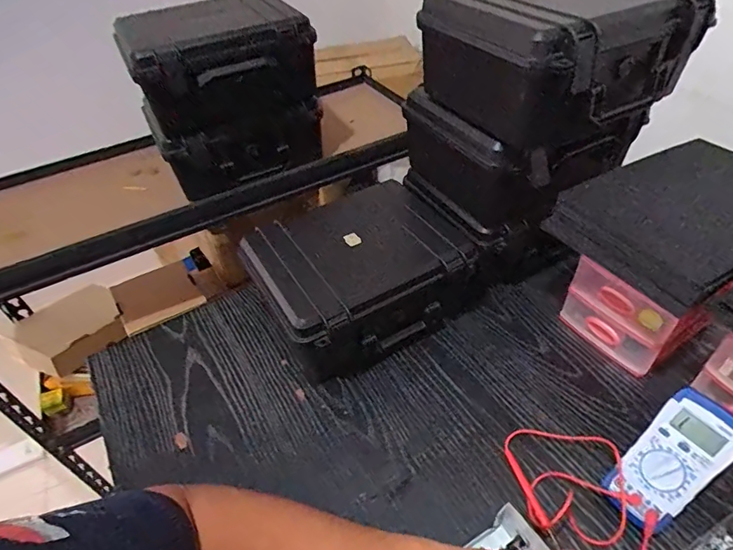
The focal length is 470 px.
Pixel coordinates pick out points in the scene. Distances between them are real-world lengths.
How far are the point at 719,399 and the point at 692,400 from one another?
0.111 meters

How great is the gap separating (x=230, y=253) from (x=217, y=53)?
39.4 cm

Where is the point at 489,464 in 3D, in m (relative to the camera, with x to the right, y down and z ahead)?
(0.139, 0.215, 0.531)

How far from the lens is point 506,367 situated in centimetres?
61.8

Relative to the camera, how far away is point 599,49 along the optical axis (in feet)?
1.543

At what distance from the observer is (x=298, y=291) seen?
732mm

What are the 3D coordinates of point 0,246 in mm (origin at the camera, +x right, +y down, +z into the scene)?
(-718, -57, 920)

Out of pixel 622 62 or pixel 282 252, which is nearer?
pixel 622 62

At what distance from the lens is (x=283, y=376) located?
63.6 centimetres

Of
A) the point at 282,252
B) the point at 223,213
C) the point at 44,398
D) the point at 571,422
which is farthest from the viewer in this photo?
the point at 44,398

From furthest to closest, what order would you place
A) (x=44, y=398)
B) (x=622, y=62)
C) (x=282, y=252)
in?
(x=44, y=398)
(x=282, y=252)
(x=622, y=62)

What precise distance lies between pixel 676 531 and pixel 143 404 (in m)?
0.626

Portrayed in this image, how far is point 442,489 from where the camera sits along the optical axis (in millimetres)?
513

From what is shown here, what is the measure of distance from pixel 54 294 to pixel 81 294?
1.92 inches

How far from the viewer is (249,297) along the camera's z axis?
70.7 cm

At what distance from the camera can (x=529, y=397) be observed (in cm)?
58.7

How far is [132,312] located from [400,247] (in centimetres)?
65.0

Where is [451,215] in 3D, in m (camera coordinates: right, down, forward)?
(0.120, -0.084, 0.662)

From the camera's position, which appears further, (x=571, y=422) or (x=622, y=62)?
(x=571, y=422)

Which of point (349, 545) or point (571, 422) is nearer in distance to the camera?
point (349, 545)

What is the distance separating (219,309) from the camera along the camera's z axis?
2.327ft

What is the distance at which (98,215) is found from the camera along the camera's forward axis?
3.180 ft

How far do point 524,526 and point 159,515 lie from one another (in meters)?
0.341
